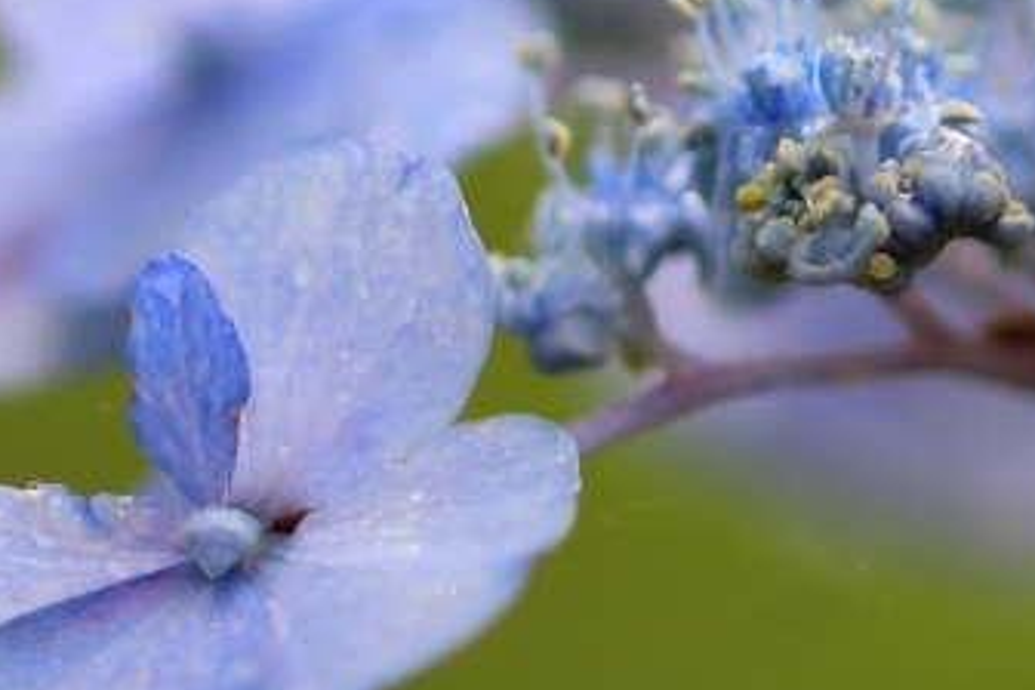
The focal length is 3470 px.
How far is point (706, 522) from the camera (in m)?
0.152
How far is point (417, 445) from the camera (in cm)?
12.0
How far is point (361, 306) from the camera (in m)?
0.120
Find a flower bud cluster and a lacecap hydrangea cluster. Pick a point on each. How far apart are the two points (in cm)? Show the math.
Flower bud cluster: at (768, 158), depth ≈ 12.4 cm
Lacecap hydrangea cluster: at (728, 164), depth ≈ 12.6 cm
Difference in the image plane ≈ 0.1 cm
Depth difference = 12.6 - 12.4 = 0.2 cm
Straight-line distance = √(difference in the image plane² + depth difference²) = √(0.1² + 0.2²) = 0.2 cm
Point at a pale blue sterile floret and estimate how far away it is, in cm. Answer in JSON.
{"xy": [244, 556], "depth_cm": 12.0}
